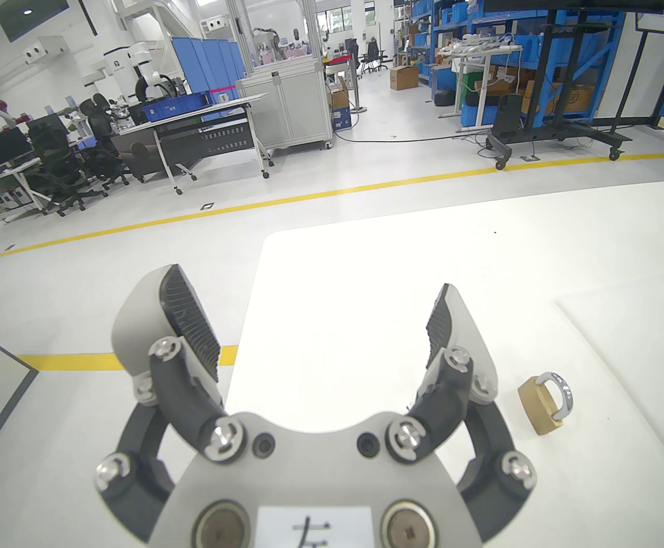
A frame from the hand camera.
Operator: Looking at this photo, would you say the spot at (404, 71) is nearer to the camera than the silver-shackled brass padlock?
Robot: no
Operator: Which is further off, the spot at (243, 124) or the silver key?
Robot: silver key not visible
